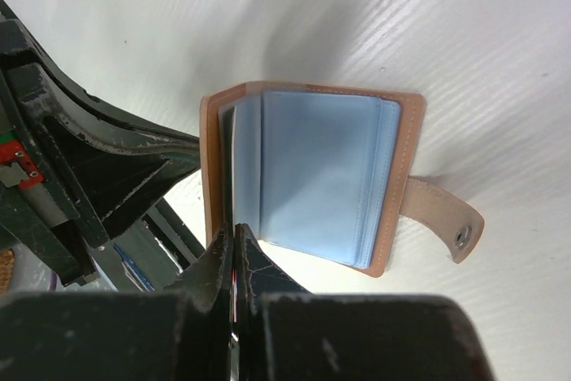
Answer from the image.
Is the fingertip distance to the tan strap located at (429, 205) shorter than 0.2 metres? Yes
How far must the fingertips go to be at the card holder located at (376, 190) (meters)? 0.082 metres
